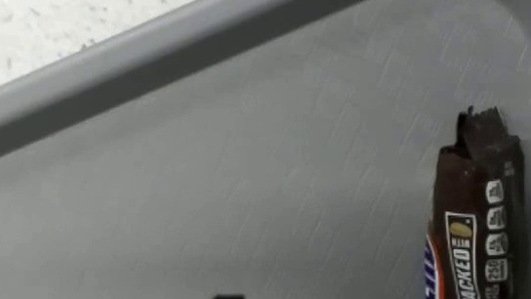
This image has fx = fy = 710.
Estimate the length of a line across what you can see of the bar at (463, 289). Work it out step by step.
Real size ≈ 3.3 cm
Endpoints: (426, 290), (518, 288)
Apparent size = sqrt((518 - 426)^2 + (290 - 288)^2) = 92 px
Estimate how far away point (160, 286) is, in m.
0.265
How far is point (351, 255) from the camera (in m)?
0.262
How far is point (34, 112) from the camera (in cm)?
23.6
